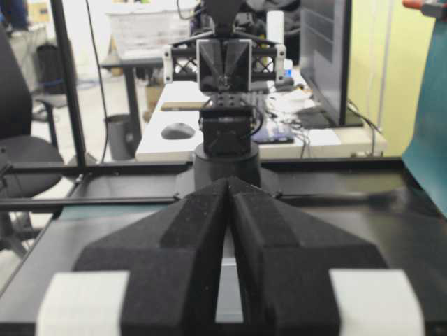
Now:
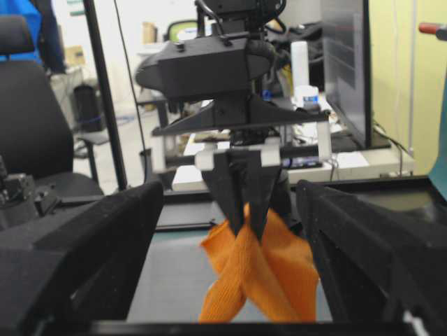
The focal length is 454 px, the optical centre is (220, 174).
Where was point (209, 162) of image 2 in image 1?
moved
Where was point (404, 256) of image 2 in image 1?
on the gripper
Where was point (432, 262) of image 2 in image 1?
on the gripper
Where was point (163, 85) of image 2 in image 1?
moved
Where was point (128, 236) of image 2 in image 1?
on the gripper
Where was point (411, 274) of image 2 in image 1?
on the gripper
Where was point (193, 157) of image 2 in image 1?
moved
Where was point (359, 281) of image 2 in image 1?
on the gripper
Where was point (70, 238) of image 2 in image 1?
on the gripper
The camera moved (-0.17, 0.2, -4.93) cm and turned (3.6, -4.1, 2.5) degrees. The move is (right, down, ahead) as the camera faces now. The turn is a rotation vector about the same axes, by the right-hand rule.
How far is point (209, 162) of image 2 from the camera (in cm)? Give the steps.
Same point in image 1: it moved, so can't triangulate
Estimated depth: about 34.2 cm
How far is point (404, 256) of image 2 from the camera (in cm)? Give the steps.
Same point in image 1: it moves with the camera, so can't triangulate
Estimated depth: about 8.1 cm
